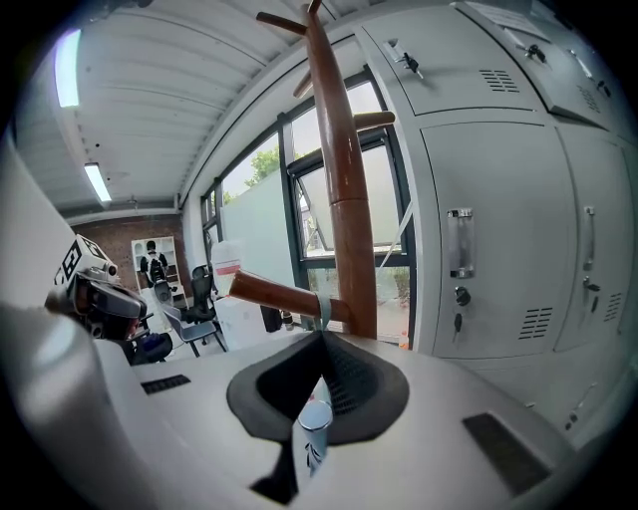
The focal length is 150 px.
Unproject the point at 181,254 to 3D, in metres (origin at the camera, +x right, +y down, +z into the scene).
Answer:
(-3.487, -0.119, 2.955)

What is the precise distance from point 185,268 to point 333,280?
154.77 inches

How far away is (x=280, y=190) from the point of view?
1.405 m

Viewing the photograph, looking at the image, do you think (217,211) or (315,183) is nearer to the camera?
(315,183)

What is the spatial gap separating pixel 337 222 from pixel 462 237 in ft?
0.715

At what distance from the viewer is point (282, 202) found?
1.409 metres

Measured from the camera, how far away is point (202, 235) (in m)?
2.736

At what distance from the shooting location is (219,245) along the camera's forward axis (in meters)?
1.115

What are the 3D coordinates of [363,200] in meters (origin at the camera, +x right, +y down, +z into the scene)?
(0.031, -0.044, 0.107)

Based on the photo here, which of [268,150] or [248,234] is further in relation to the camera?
[248,234]

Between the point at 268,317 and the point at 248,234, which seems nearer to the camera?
the point at 268,317

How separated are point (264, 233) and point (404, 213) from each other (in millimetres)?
1401

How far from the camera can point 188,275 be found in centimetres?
309.1

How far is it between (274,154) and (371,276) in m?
1.861

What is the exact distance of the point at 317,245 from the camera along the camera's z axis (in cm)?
146.1

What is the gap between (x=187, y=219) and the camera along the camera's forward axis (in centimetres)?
261.2

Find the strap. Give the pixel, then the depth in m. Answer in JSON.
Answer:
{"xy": [322, 306], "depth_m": 0.113}

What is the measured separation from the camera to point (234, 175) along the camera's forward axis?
1939 millimetres
